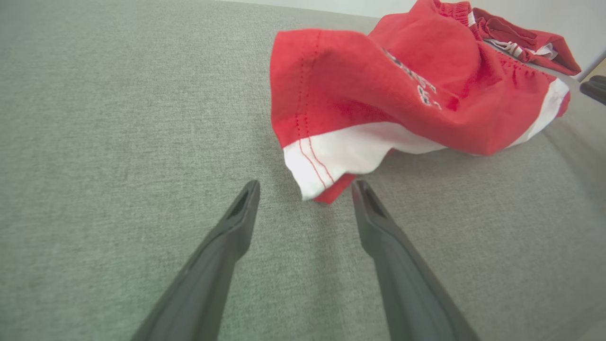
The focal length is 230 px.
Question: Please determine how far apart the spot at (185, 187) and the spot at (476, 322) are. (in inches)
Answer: Straight line: 6.8 inches.

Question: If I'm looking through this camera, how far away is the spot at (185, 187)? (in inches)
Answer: It's 4.8 inches away.

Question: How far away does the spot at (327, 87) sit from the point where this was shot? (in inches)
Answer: I'd say 4.1 inches.

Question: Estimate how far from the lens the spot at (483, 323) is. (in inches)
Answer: 4.7 inches or so.

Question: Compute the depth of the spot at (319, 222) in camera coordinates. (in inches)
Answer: The depth is 5.0 inches.

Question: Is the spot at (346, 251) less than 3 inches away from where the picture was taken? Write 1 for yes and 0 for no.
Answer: 0

